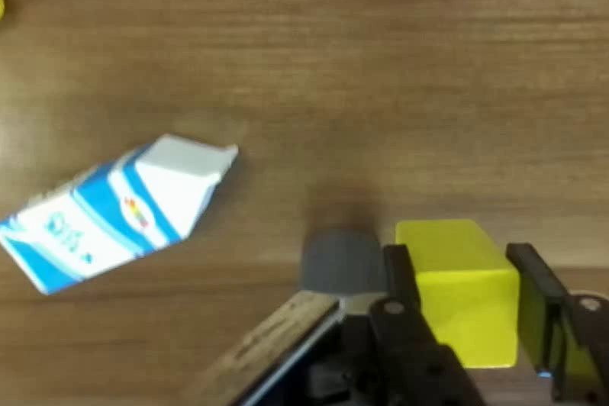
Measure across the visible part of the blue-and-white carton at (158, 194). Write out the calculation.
True span ≈ 10.6 cm
Edge pixels: (15, 261), (236, 158)
Span in pixels = √((236 − 15)² + (261 − 158)²) = 244 px
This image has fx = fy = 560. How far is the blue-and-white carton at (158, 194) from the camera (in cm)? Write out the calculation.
Depth = focal length × true span / span in pixels = 560 × 10.6 / 244 = 24.3 cm
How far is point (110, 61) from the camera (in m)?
0.250
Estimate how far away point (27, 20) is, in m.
0.242
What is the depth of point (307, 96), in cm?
25.5
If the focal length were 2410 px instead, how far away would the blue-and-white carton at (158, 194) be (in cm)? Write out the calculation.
Depth = focal length × true span / span in pixels = 2410 × 10.6 / 244 = 104.7 cm
